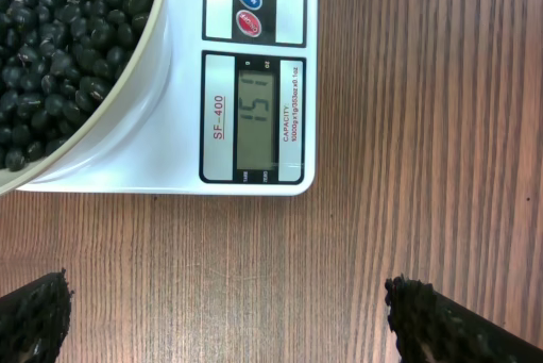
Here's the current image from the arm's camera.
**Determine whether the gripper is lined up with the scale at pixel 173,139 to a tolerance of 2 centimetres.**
no

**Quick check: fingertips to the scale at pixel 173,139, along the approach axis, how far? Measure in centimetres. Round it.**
Close to 9 centimetres.

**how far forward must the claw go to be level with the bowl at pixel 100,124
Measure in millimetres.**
24 millimetres ahead.

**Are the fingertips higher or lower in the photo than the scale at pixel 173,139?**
In the photo, the fingertips appear lower than the scale at pixel 173,139.

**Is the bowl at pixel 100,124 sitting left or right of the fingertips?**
Hmm, left.

